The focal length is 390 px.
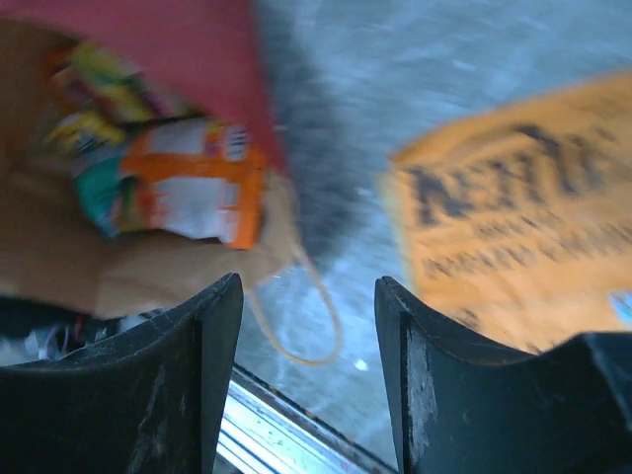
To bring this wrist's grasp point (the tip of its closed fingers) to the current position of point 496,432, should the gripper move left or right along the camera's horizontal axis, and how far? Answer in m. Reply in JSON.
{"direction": "right", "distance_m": 0.028}

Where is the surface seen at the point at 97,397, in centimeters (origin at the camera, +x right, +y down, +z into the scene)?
(-3.2, 2.3, 5.4)

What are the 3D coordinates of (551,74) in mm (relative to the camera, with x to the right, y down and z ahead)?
(170, -119, 287)

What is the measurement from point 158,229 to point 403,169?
257mm

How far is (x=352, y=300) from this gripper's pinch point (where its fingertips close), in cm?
22.1

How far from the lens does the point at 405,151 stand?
1.099 ft

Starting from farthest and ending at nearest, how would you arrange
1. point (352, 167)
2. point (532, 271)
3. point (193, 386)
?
point (352, 167)
point (532, 271)
point (193, 386)

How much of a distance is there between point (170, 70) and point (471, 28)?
0.235 metres

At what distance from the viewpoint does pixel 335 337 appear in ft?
1.223

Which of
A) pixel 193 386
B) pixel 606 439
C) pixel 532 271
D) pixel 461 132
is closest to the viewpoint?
pixel 606 439

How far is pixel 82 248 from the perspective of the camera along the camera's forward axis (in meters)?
0.376

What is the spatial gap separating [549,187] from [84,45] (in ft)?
1.383

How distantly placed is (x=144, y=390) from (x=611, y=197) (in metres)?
0.303

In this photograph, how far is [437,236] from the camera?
0.309 m

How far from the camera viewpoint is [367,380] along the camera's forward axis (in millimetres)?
359

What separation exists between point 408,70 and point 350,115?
63 millimetres

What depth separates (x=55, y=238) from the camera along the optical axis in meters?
0.375

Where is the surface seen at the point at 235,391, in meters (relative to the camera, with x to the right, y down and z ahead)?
(-0.098, 0.175, 0.429)

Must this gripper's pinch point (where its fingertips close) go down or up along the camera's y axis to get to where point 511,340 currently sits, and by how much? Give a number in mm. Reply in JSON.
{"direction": "down", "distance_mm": 56}

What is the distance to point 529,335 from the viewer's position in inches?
10.24

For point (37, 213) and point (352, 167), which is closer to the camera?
point (352, 167)

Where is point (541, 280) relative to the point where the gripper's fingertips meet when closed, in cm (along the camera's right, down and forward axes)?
(15.4, 1.5, 11.6)

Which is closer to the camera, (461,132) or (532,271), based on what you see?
(532,271)

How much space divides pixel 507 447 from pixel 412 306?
0.054m

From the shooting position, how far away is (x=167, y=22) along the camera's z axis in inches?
10.55

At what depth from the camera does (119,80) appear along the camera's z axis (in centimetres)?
37.6
